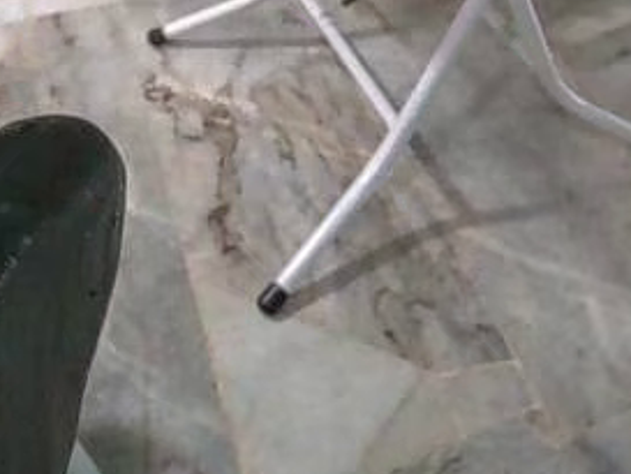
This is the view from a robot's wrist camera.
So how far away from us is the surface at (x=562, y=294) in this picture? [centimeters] 103.8cm
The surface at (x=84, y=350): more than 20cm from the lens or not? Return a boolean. false
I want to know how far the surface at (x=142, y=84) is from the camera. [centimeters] 125.7cm
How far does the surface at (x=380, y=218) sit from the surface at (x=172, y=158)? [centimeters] 27.0cm
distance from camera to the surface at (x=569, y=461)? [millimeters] 917mm
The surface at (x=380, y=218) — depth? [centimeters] 110.8cm
